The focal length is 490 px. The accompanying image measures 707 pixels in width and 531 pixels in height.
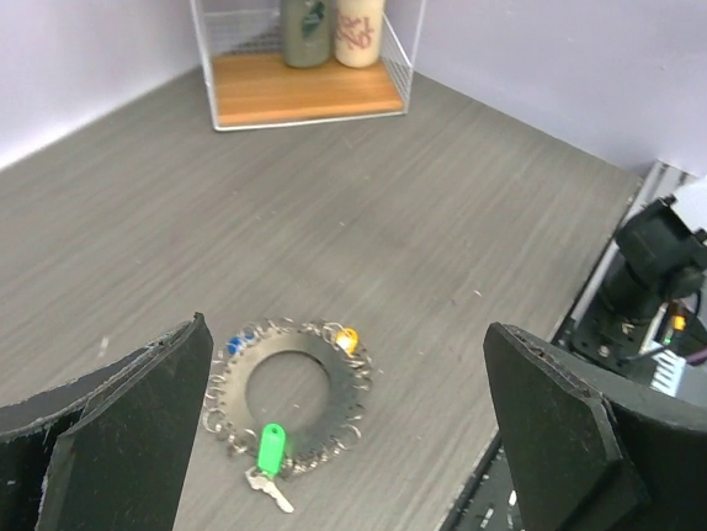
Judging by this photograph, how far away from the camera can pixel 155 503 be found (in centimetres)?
10.6

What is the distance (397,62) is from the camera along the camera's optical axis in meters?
0.805

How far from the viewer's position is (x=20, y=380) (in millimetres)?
477

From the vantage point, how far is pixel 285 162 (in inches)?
27.30

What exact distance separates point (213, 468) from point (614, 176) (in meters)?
0.675

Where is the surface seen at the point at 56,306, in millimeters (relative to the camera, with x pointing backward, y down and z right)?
(-529, 45, -325)

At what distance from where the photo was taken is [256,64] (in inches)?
32.31

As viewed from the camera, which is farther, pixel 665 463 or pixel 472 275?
pixel 472 275

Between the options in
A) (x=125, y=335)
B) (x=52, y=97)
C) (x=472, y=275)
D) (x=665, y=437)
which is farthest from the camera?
(x=52, y=97)

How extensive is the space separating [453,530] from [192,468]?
0.789ft

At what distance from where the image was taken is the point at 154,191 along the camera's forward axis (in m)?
0.642

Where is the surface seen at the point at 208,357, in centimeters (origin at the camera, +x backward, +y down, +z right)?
(-14.9, 2.8, -4.4)

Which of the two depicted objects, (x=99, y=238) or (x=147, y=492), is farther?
(x=99, y=238)

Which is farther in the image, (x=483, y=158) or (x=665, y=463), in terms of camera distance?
(x=483, y=158)

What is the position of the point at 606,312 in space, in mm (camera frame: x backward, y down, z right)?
(-555, 55, 296)

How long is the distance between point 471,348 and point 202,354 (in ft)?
1.408

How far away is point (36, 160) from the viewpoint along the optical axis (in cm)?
66.4

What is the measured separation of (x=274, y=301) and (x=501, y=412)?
1.434 feet

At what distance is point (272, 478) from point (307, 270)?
0.238 m

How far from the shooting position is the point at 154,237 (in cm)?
59.5

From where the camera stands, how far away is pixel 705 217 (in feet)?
1.417

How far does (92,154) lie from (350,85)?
402 mm

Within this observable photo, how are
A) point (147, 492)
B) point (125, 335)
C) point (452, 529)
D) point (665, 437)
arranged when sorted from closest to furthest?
point (665, 437) → point (147, 492) → point (452, 529) → point (125, 335)
